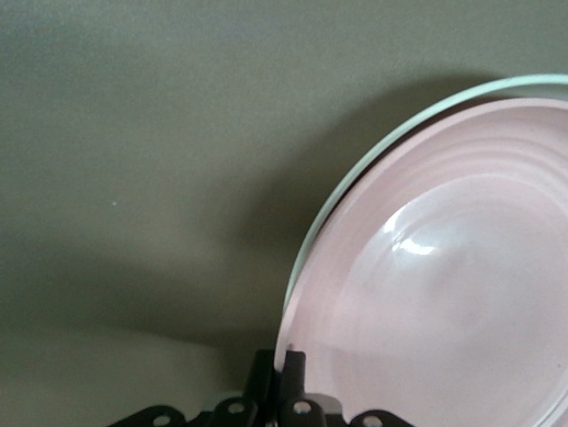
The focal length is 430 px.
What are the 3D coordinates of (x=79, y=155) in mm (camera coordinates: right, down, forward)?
(-76, -22, 163)

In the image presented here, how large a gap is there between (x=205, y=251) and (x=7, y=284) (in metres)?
0.078

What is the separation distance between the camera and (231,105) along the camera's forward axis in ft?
0.542

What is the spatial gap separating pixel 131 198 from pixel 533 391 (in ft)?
0.675

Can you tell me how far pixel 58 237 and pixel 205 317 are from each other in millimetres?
66

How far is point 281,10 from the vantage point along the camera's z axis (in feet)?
0.523

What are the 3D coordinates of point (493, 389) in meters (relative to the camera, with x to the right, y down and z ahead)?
(0.101, 0.084, 0.195)

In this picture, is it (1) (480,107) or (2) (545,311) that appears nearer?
(1) (480,107)

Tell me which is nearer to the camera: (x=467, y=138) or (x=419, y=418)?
(x=467, y=138)

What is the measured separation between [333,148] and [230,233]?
55 millimetres

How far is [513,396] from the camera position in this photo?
7.74 inches

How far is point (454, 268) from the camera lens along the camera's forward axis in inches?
7.05

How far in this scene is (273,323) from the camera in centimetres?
18.9

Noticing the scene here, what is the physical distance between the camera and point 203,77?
16.2 centimetres

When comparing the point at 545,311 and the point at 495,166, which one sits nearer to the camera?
the point at 495,166

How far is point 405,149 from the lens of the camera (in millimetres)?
150

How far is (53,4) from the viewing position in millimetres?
151

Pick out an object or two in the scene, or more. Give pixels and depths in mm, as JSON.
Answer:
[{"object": "beige plate", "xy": [467, 281], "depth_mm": 182}]
